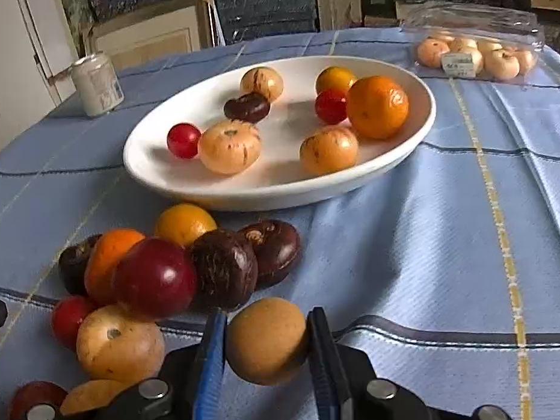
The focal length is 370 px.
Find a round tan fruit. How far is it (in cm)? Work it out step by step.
Pixel: (266, 339)
Edges: (266, 298), (266, 386)
Span in pixels = 386 - 298 = 88 px
Physical span ~ 2.8 cm
Distance from the camera = focal length * physical span / span in pixels = 370 * 2.8 / 88 = 11.8 cm
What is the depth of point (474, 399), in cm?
12.6
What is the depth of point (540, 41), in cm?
27.6
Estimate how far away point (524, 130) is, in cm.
26.1
